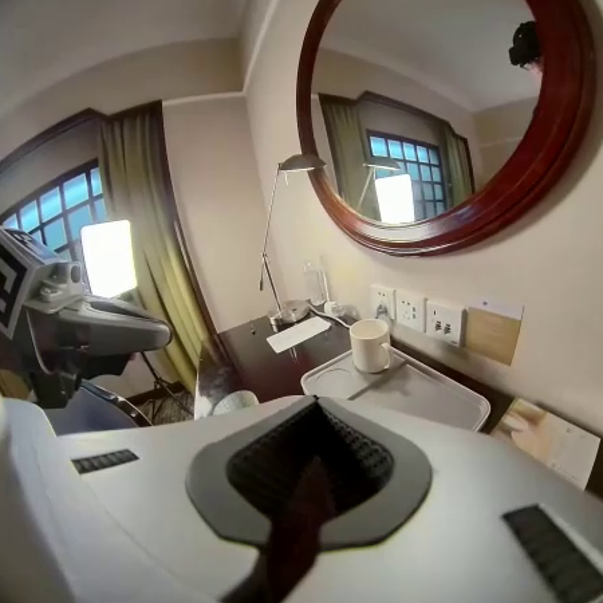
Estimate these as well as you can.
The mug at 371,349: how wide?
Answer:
About 7.9 centimetres, judging by the image.
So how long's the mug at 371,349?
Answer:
Around 11.7 centimetres long.
